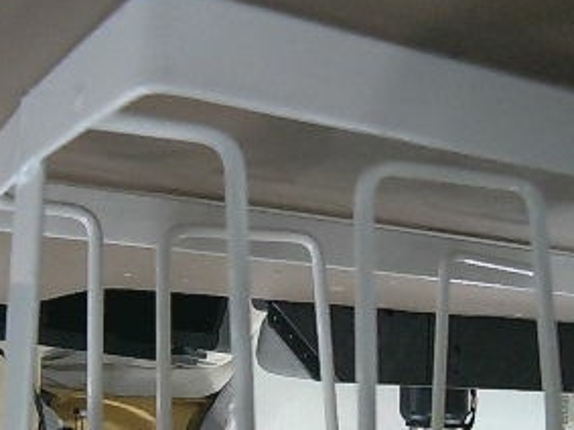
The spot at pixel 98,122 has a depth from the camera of 15 cm.
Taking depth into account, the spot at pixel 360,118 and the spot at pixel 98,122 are 4 cm apart.
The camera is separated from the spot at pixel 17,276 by 18 cm.
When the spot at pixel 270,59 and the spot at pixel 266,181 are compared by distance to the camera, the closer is the spot at pixel 270,59.
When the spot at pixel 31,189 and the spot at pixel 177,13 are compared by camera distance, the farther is the spot at pixel 31,189.
